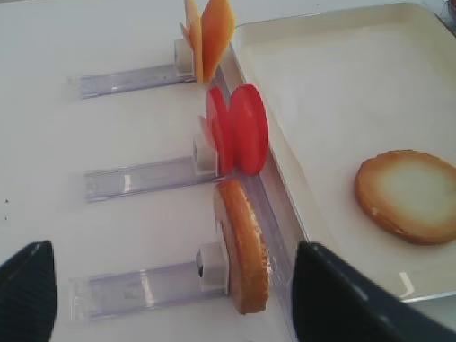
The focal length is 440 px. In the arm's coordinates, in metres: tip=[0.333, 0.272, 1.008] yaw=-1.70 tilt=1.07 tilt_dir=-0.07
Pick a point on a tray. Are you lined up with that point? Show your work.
Tray: at (355, 83)
Where the gripper would land if lowered straight down: below the image
Error right in the image ≈ 0.188 m
Error up in the image ≈ 0.328 m
Image right, in the arm's axes = (cos(yaw), sin(yaw)) = (cos(-1.70), sin(-1.70)) = (-0.129, -0.992)
Image up, in the arm's axes = (-sin(yaw), cos(yaw)) = (0.992, -0.129)
Move = error right × image right + error up × image up = 0.188 × (-0.129, -0.992) + 0.328 × (0.992, -0.129) = (0.301, -0.229) m
Target = tip + move = (0.333, 0.272) + (0.301, -0.229) = (0.634, 0.043) m
Distance to move = √(0.301² + (-0.229)²) = 0.378 m
Lined up (within 0.02 m)? 0.378 ≥ 0.02, so no
